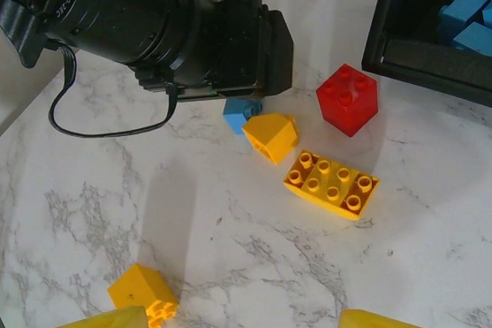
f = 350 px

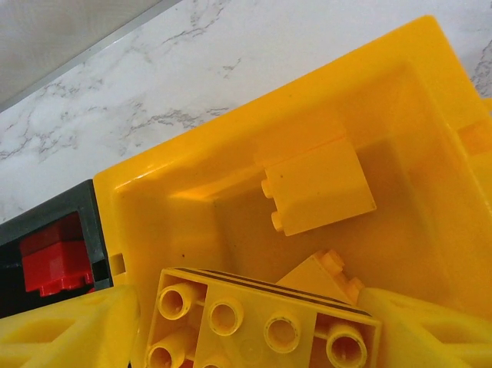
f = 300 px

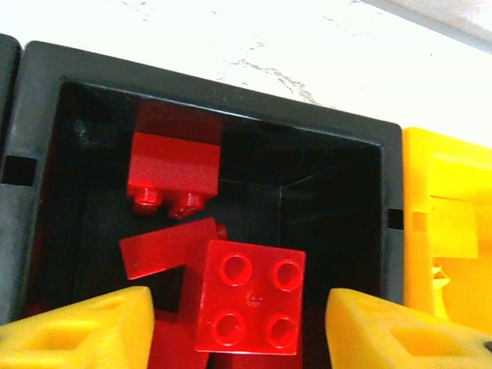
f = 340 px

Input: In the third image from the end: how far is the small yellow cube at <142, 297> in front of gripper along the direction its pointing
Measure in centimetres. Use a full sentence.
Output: The approach depth from the fingertips to the small yellow cube at <142, 297> is about 13.0 centimetres.
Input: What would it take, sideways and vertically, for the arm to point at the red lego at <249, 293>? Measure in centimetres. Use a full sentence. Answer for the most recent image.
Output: Lining up the fingers on the red lego at <249, 293> means moving them 0.3 centimetres to the right and 0.2 centimetres up.
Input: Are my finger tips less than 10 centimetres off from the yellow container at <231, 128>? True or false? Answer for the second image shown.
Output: True
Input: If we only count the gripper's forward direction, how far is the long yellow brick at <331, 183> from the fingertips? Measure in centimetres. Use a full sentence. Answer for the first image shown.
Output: Along the gripper's pointing direction, the long yellow brick at <331, 183> lies ahead of the fingertips by 16.2 centimetres.
